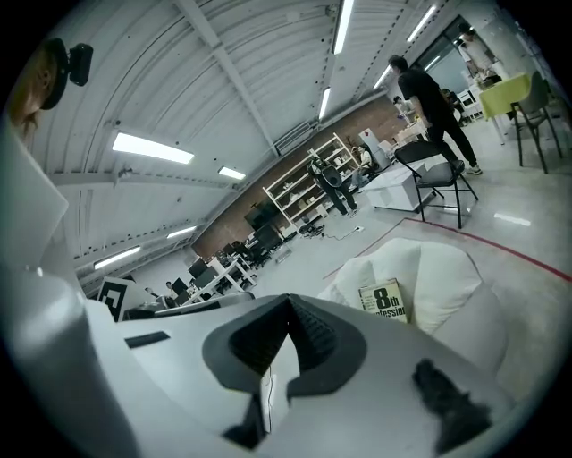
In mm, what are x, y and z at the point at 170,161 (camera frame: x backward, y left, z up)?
(-1872, 2172, 1243)

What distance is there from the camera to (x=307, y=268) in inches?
87.12

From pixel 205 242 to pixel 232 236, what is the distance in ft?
4.973

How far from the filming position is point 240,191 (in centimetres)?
502.1

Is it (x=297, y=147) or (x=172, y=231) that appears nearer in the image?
(x=172, y=231)

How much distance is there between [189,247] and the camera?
214.58 inches

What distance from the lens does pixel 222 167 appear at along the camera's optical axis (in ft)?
9.121

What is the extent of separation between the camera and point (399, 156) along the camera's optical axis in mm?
938

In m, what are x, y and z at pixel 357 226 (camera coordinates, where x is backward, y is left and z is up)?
(-2.118, -1.173, 0.033)

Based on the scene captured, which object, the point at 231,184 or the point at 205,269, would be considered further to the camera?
the point at 231,184

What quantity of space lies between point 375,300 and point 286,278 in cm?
210.8

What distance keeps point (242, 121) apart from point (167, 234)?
3877 mm

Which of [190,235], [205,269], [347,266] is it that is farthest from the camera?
[190,235]

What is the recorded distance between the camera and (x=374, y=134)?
12.995 ft

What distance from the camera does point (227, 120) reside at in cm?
205.8

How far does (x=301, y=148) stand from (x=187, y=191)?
13.314 feet

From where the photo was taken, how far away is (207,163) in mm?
2795

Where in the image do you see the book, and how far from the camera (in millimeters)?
(385, 301), 454 millimeters
